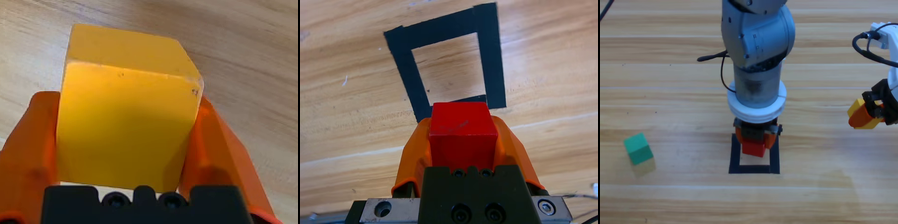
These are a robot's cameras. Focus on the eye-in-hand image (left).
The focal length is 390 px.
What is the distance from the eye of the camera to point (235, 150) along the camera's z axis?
0.377 feet

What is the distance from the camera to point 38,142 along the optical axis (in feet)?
0.369

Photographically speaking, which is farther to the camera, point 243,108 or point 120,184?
point 243,108

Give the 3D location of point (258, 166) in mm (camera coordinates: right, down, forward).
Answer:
(68, 34, 257)

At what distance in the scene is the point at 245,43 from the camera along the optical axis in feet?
0.769

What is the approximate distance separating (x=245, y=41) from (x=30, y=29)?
0.131m

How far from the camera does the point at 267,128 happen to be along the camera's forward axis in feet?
0.818

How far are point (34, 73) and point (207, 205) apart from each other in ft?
0.611

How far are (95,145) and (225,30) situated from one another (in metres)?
0.138

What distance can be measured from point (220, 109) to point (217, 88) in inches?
0.53

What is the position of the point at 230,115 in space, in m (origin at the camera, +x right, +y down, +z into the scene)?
(0.049, 0.002, 0.248)

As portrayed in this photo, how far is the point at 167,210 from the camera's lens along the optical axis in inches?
3.19

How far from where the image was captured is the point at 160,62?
0.126m

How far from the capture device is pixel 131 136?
4.87 inches

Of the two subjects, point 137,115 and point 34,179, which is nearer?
point 34,179

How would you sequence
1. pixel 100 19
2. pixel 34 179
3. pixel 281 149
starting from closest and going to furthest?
pixel 34 179 → pixel 100 19 → pixel 281 149

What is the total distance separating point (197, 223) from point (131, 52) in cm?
6.8

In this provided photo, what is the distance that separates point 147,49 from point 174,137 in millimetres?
32

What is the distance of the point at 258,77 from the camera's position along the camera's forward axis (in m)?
0.240

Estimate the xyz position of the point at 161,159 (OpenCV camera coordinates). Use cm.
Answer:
(0.4, 1.5, 12.9)

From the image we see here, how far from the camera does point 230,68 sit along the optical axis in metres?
0.239

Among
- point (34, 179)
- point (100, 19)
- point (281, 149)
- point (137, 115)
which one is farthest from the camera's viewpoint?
point (281, 149)
